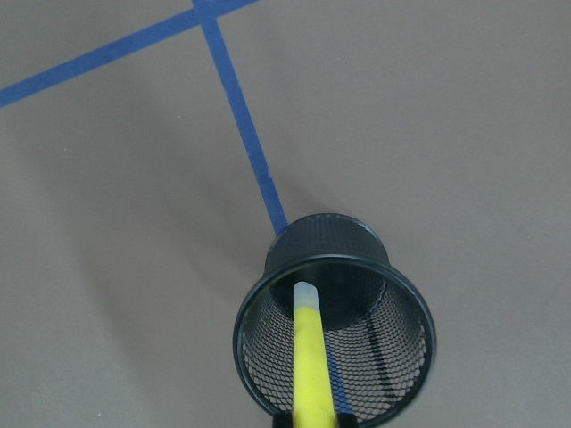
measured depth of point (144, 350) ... 30 cm.
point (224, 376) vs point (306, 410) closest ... Point (306, 410).
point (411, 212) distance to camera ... 26 cm.
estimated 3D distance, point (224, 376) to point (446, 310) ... 16 cm.
